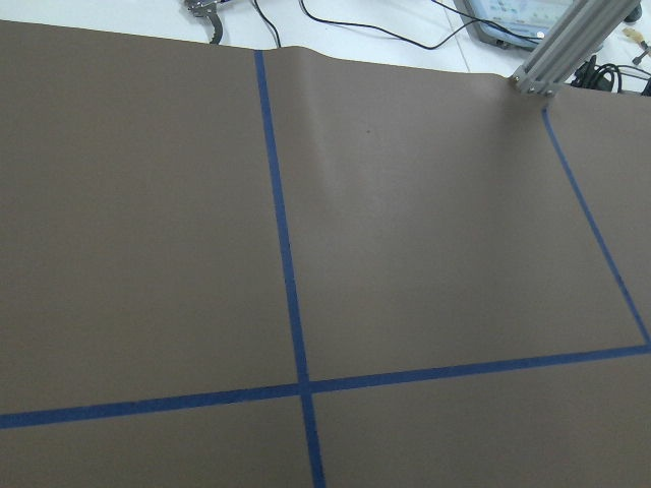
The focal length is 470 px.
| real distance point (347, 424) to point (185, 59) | 42.0 cm |
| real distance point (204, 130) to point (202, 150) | 2.6 cm |
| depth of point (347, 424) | 39.5 cm |
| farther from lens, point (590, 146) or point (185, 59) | Point (590, 146) |
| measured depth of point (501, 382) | 45.3 cm |
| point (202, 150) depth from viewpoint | 48.0 cm |
